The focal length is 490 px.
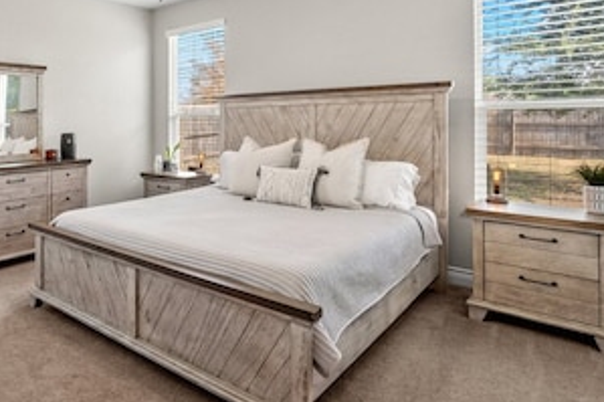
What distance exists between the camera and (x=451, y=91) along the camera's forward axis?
4.06 meters

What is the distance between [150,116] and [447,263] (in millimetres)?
3710

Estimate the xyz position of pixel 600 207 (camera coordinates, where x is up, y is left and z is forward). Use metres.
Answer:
(0.02, -1.69, 3.52)

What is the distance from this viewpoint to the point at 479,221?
3531 millimetres

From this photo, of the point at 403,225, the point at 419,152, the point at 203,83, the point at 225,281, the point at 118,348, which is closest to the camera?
the point at 225,281

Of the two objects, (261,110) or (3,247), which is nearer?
(3,247)

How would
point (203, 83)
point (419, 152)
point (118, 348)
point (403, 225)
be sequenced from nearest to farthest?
1. point (118, 348)
2. point (403, 225)
3. point (419, 152)
4. point (203, 83)

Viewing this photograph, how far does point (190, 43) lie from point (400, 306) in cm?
376

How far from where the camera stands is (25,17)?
4160 mm

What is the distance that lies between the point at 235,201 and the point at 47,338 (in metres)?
1.66

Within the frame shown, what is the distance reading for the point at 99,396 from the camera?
2.30 meters

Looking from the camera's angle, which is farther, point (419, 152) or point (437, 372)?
point (419, 152)

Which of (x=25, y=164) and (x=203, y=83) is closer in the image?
(x=25, y=164)

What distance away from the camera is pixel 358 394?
8.61ft

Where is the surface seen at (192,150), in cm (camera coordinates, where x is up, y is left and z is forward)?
(60, 133, 560)

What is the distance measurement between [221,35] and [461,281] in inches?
130

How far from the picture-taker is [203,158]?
17.9ft

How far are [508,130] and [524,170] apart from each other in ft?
0.99

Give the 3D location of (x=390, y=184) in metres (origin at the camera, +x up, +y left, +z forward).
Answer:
(0.15, -0.56, 3.76)

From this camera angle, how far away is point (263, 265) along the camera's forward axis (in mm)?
2257

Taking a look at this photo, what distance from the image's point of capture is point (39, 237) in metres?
3.05

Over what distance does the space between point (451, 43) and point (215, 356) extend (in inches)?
118

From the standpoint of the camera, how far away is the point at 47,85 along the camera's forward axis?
4.51 metres
